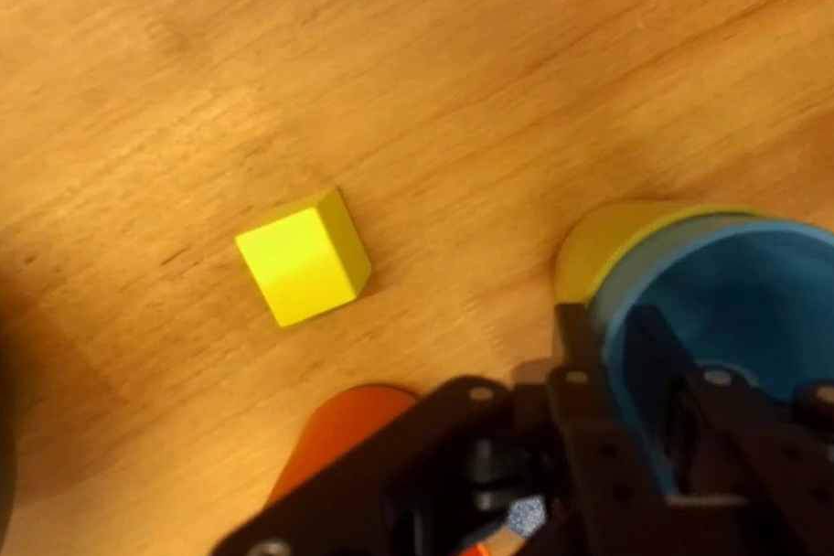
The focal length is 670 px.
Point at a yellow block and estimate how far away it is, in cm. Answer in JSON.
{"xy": [304, 252], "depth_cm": 21.6}
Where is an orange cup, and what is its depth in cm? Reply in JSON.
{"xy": [357, 412], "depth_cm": 23.7}
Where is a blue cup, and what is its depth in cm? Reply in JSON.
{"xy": [767, 292], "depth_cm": 20.2}
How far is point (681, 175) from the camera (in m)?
0.255
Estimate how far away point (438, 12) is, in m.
0.226
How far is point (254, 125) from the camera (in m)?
0.230
